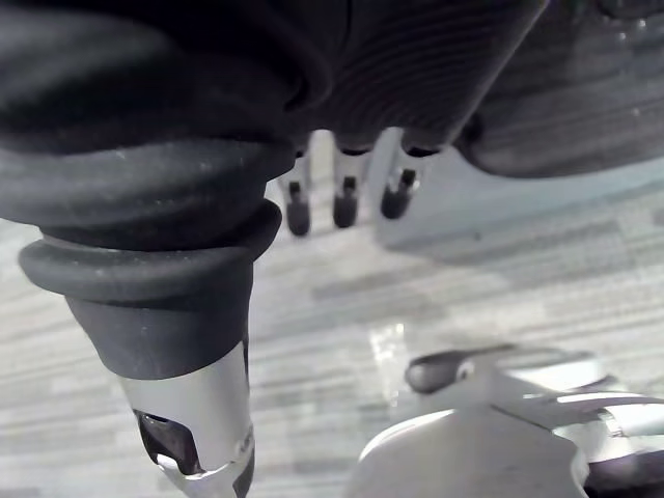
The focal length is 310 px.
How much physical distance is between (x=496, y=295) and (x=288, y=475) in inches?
19.24

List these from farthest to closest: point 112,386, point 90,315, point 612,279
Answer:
point 112,386 → point 612,279 → point 90,315

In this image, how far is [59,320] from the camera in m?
0.806

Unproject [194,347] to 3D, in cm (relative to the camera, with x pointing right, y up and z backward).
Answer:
(-2.6, -1.7, -6.2)

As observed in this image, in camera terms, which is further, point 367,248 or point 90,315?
point 367,248

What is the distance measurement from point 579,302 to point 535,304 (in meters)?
0.062

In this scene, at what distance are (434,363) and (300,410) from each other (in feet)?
0.849

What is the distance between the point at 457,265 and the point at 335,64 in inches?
21.33

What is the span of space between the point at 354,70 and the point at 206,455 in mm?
95

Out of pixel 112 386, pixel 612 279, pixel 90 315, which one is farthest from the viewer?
pixel 112 386

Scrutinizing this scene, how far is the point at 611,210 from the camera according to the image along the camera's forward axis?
0.494 meters

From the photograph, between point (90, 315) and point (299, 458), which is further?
point (299, 458)

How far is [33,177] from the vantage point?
0.138 ft

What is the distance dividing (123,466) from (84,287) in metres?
0.875

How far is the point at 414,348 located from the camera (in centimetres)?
53.8

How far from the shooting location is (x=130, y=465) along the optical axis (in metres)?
0.681

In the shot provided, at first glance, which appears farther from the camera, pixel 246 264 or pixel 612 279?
pixel 612 279

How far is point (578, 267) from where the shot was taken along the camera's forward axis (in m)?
0.498

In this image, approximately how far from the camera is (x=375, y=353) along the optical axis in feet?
1.837

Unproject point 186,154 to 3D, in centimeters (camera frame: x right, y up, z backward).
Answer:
(-1.9, 1.5, -4.4)

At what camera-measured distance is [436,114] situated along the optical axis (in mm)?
68

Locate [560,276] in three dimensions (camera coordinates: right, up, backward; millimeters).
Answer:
(380, -25, -502)

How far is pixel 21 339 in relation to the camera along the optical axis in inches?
32.87
